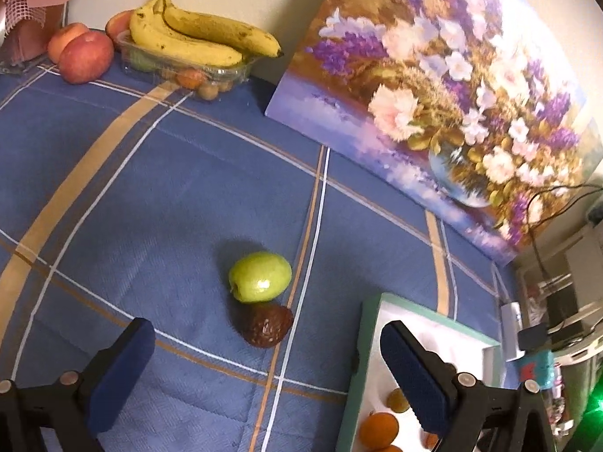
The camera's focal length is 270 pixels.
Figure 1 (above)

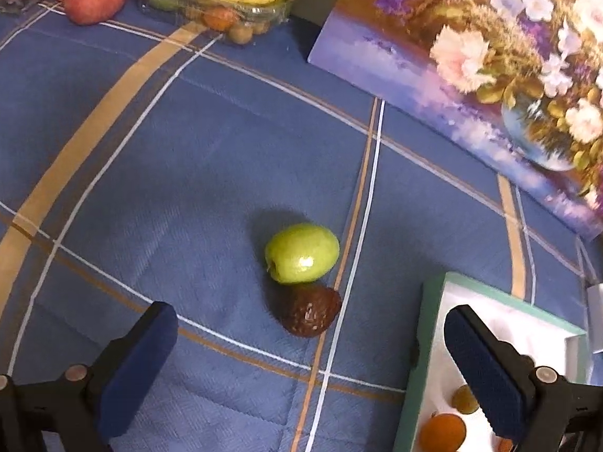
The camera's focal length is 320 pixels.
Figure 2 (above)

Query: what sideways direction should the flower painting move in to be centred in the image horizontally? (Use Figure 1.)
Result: Left.
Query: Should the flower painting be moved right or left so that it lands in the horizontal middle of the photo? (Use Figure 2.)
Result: Left.
